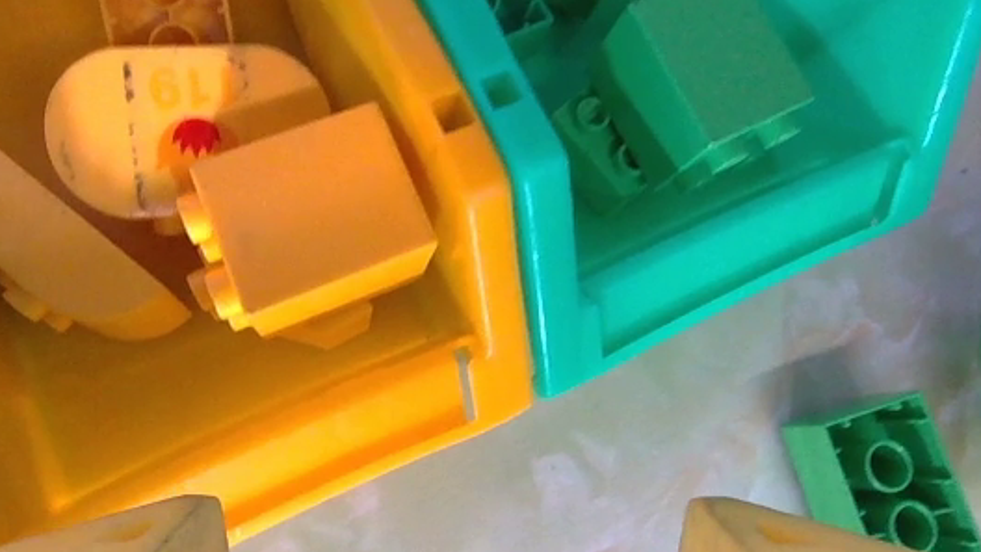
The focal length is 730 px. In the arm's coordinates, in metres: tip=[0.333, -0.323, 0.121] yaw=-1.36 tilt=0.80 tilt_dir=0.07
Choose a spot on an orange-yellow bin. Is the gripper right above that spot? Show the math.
Orange-yellow bin: at (0, 428)
Where the gripper would land: (397, 477)
Gap right in the image ≈ -0.090 m
Gap up in the image ≈ 0.009 m
Image right, in the arm's axes = (cos(yaw), sin(yaw)) = (cos(-1.36), sin(-1.36)) = (0.209, -0.978)
Image up, in the arm's axes = (-sin(yaw), cos(yaw)) = (0.978, 0.209)
Move = gap right × image right + gap up × image up = -0.090 × (0.209, -0.978) + 0.009 × (0.978, 0.209) = (-0.010, 0.090) m
New position = tip + move = (0.333, -0.323) + (-0.010, 0.090) = (0.323, -0.233) m
Distance to move = √((-0.010)² + 0.090²) = 0.091 m
Lined up (within 0.02 m)? 0.091 ≥ 0.02, so no
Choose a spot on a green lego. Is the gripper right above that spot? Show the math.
Green lego: at (872, 463)
Where the gripper would land: (397, 477)
Gap right in the image ≈ 0.126 m
Gap up in the image ≈ 0.006 m
Image right, in the arm's axes = (cos(yaw), sin(yaw)) = (cos(-1.36), sin(-1.36)) = (0.209, -0.978)
Image up, in the arm's axes = (-sin(yaw), cos(yaw)) = (0.978, 0.209)
Move = gap right × image right + gap up × image up = 0.126 × (0.209, -0.978) + 0.006 × (0.978, 0.209) = (0.032, -0.122) m
New position = tip + move = (0.333, -0.323) + (0.032, -0.122) = (0.365, -0.445) m
Distance to move = √(0.032² + (-0.122)²) = 0.126 m
Lined up (within 0.02 m)? 0.126 ≥ 0.02, so no
